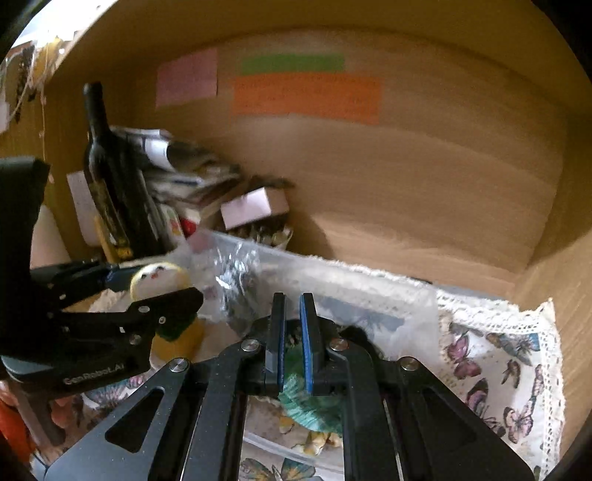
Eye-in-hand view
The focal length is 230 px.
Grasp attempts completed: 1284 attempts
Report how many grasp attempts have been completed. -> 1284 grasp attempts have been completed.
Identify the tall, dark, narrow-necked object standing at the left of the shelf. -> It is a dark glass bottle that looks like a wine bottle.
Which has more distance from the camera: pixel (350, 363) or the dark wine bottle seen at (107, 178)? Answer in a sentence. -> Of the dark wine bottle seen at (107, 178) and pixel (350, 363), the camera is farther from the dark wine bottle seen at (107, 178).
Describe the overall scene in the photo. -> A black gripper reaches toward a wooden shelf or cubby where a translucent plastic bin holds assorted items. Papers and other clutter are piled behind it on the left, and colored paper notes are stuck to the back panel. A cloth with a butterfly print and lace edging lies underneath.
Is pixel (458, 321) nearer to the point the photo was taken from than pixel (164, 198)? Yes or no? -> yes
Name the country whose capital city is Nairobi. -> Nairobi is the capital of Kenya.
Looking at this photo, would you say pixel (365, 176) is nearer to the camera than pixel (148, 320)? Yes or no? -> no
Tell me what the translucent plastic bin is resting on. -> A lace-edged cloth with butterflies
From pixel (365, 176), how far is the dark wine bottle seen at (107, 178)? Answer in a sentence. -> The 3D distance between pixel (365, 176) and the dark wine bottle seen at (107, 178) comes to 332 mm.
